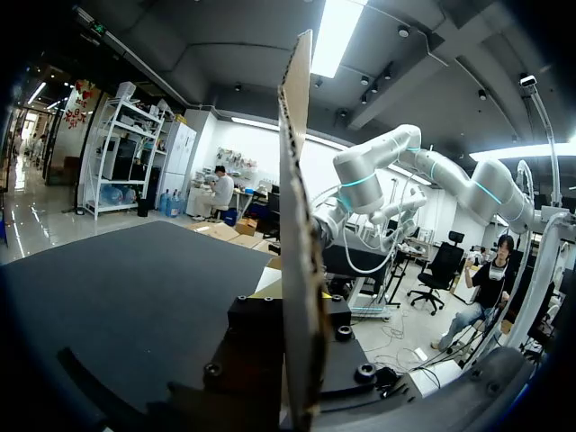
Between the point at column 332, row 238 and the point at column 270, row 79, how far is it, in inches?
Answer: 169.2 in
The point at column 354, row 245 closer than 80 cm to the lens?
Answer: no
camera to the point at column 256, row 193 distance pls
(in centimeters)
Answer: Its depth is about 445.2 cm.
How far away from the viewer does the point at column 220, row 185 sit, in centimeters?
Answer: The point at column 220, row 185 sits about 368.2 cm away.
